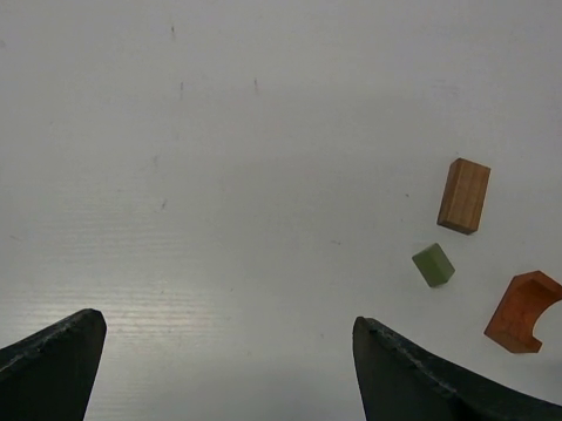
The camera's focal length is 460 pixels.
Suppose the olive-green block at 433,263 stays put and the gripper edges left from the camera's view. Does the gap between them shrink?
A: no B: yes
A
Camera's-eye view: which sideways move, right or left, would carry the gripper clear of the brown block at 461,206?
A: left B: right
A
In the camera's view, which way, left or right, should the olive-green block at 433,263 be pushed to move it away from the gripper?
A: right B: left
A
Does the left half of the photo contain more or less of the brown block at 461,206 than the right half?
A: more B: less
B
